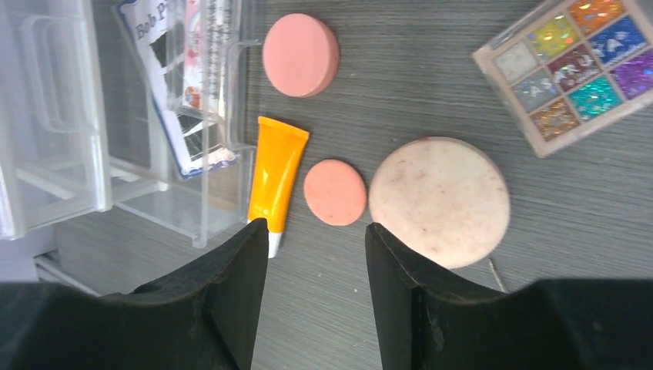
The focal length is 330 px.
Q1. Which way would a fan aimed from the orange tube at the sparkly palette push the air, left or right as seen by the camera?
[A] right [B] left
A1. A

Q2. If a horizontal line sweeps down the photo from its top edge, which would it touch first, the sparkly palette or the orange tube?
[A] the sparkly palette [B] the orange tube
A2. A

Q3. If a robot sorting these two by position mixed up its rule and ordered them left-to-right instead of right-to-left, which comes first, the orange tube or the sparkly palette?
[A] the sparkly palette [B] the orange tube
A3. B

